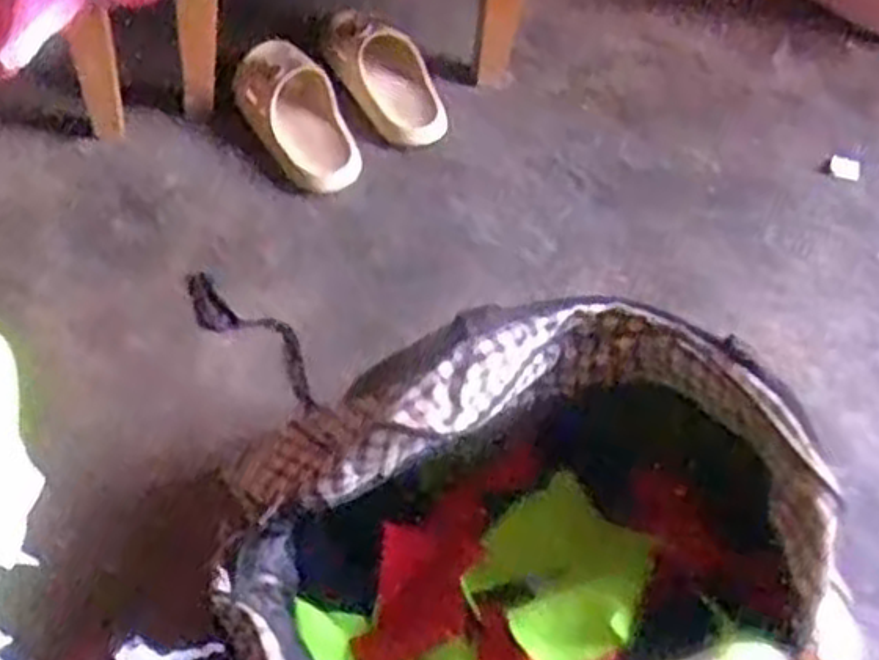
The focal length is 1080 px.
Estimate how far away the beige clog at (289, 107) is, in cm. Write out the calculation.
Edges: (249, 49), (351, 186)
Physical size: about 18.8 cm
Size in pixels = sqrt((351 - 249)^2 + (186 - 49)^2) = 171 px
Distance = focal length * physical size / size in pixels = 1080 * 18.8 / 171 = 118.7 cm
